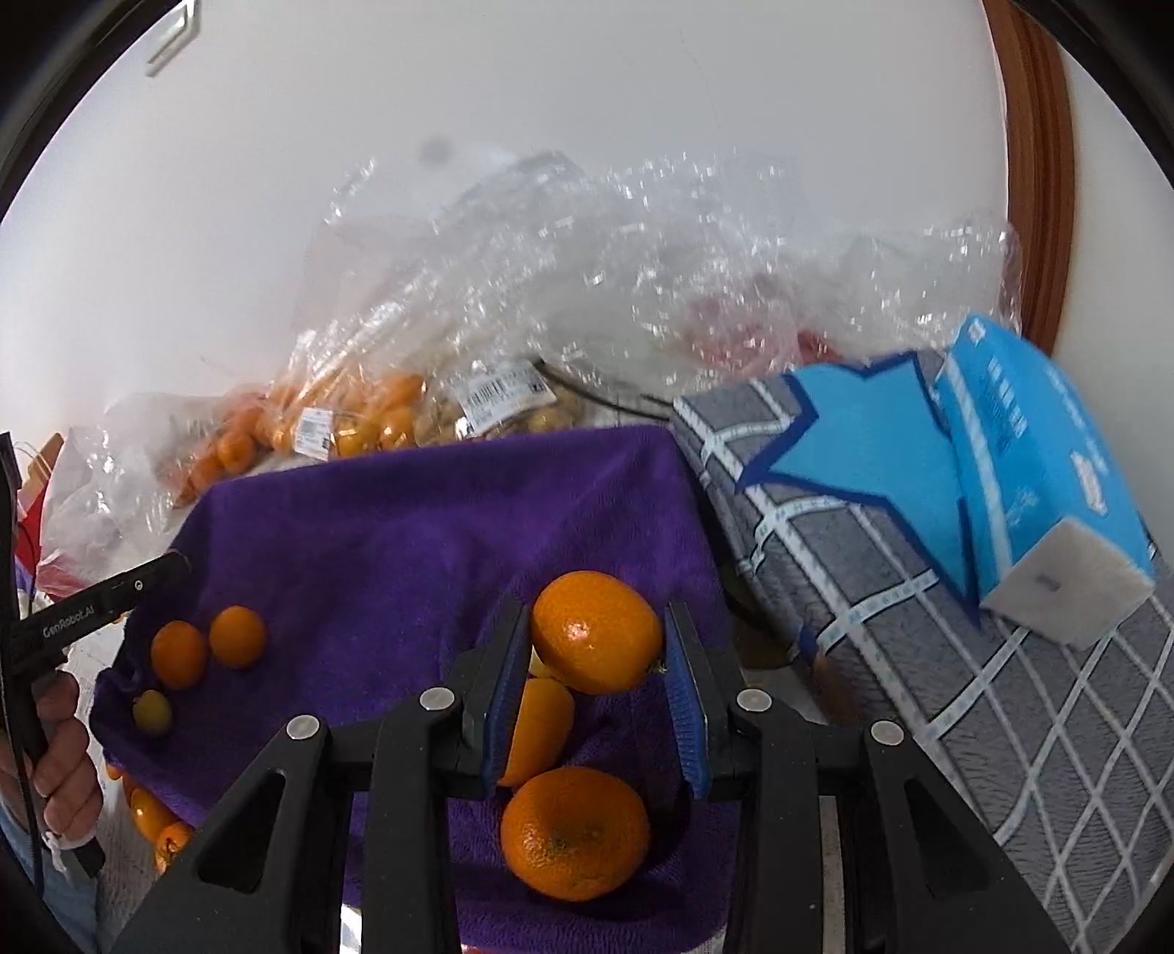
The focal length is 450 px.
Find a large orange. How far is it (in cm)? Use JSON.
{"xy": [596, 632], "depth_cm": 10.4}
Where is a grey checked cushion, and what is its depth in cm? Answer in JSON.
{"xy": [954, 661], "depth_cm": 10.0}
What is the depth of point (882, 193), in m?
0.252
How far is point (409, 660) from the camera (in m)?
0.171
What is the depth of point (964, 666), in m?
0.099
